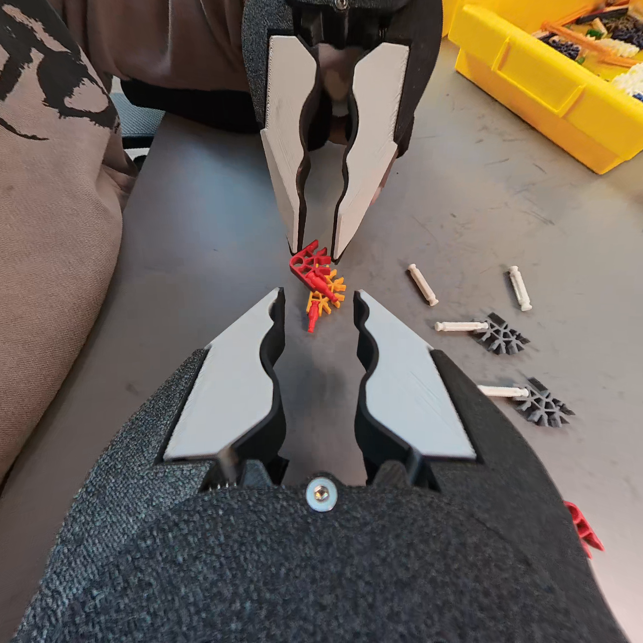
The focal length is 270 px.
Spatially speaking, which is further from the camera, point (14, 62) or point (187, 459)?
point (14, 62)

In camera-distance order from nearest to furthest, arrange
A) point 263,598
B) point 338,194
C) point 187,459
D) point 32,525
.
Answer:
point 263,598
point 187,459
point 32,525
point 338,194

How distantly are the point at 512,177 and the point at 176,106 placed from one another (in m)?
0.31

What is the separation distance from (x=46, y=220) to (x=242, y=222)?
4.44 inches

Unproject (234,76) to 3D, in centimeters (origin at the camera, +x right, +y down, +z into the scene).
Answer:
(-7.4, -20.8, 22.9)

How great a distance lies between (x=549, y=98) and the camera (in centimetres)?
22.6

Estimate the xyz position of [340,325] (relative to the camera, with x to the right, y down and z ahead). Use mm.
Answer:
(13, 2, 181)

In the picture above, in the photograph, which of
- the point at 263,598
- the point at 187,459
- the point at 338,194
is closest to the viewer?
the point at 263,598

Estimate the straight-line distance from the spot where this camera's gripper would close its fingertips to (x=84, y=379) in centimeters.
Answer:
15.2

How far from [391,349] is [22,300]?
0.19 m

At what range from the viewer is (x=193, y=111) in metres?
0.25

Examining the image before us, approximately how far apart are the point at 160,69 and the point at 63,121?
0.12 metres

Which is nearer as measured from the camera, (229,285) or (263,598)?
(263,598)

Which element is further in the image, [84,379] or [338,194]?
[338,194]

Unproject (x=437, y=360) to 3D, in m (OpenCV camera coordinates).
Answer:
(0.039, 0.013, 0.090)

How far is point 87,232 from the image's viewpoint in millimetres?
169

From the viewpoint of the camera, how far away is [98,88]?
19.3 cm

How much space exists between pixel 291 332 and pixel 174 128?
9.03 inches

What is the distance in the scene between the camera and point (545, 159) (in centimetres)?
24.5

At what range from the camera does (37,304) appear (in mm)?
146

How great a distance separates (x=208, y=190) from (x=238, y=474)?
22.5 cm

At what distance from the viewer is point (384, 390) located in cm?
7.9

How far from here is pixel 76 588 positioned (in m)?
0.04

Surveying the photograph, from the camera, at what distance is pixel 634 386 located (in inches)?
6.69

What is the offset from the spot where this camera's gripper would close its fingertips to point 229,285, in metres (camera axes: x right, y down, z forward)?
(-0.065, -0.011, 0.037)

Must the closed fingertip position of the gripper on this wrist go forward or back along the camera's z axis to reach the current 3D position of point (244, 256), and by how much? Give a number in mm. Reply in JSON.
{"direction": "forward", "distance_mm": 46}

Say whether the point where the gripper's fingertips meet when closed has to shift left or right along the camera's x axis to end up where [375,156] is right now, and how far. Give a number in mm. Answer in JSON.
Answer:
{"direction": "right", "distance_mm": 28}
